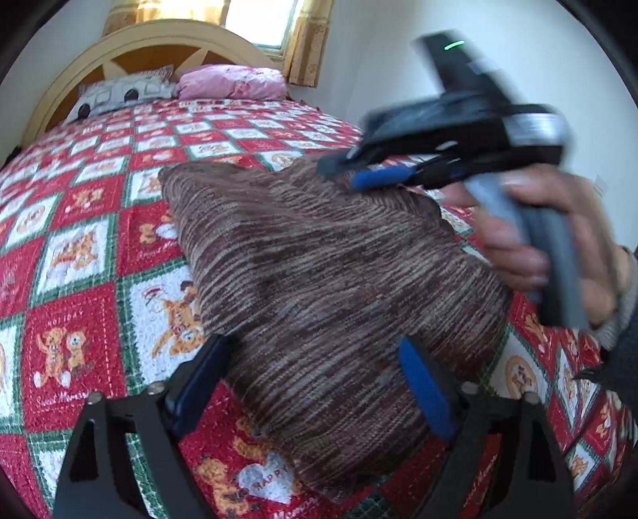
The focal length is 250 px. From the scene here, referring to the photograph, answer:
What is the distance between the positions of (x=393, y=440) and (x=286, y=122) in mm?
712

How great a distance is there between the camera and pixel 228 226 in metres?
0.128

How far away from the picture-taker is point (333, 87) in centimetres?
160.1

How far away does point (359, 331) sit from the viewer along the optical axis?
11.1cm

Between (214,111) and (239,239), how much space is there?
0.735 metres

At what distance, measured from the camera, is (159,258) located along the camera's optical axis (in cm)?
15.9

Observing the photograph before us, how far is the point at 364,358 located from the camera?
0.102 meters

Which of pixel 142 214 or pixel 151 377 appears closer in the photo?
pixel 151 377

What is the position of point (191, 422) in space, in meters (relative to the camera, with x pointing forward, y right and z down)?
(0.062, -0.040, 0.050)

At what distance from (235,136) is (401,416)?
19.64 inches

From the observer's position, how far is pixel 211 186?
0.520 feet

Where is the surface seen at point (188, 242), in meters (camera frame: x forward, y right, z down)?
(0.141, -0.078, -0.019)

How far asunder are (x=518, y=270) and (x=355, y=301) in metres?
0.100

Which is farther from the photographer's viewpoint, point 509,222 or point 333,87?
point 333,87

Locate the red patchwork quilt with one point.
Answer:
(80,304)

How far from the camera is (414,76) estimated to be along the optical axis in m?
1.214

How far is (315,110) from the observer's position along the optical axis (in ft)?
3.171

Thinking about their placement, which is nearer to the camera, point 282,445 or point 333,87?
point 282,445

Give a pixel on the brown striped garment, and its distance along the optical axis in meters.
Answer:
(319, 280), 0.127 meters
